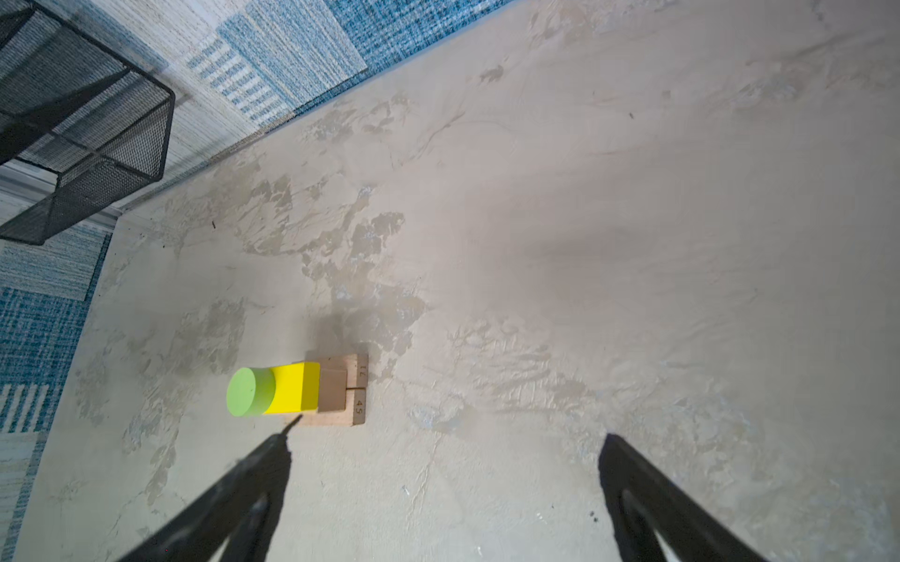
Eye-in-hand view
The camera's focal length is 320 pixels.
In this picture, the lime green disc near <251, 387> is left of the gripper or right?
Left.
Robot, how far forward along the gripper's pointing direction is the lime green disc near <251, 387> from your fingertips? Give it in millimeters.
98 mm.
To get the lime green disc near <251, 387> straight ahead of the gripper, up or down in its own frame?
Down.
